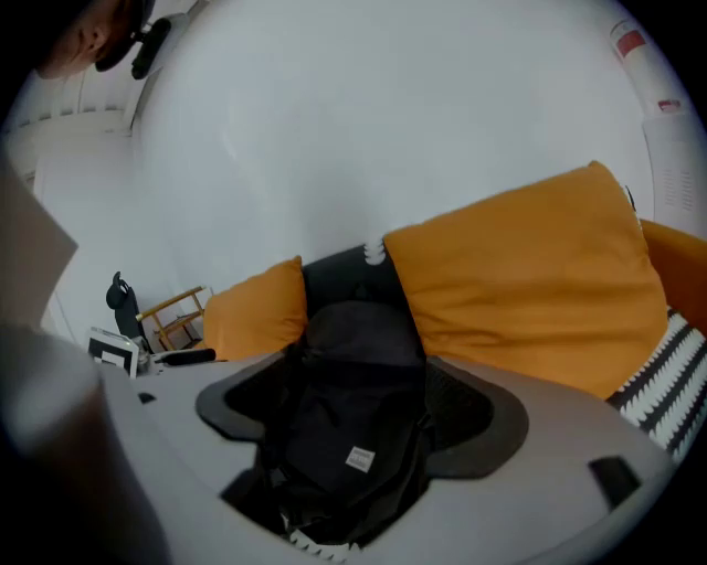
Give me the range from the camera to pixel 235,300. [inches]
15.6

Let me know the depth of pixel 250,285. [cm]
38.6

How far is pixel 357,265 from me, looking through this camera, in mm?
371

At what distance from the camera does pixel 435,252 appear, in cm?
22.3

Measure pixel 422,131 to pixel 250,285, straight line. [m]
0.539

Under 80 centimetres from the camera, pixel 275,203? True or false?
True

